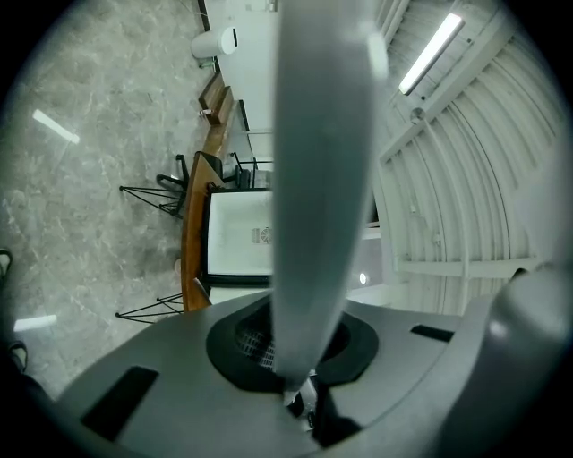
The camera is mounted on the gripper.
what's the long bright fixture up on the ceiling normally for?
it's for lighting up the room.
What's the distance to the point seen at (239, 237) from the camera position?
0.78 m
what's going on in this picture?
it's a sideways fisheye view of a room with a wooden table, a black-framed white panel and a shiny grey floor, partly blocked by a blurry grey bar and the grey device in front.
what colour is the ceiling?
it's white.
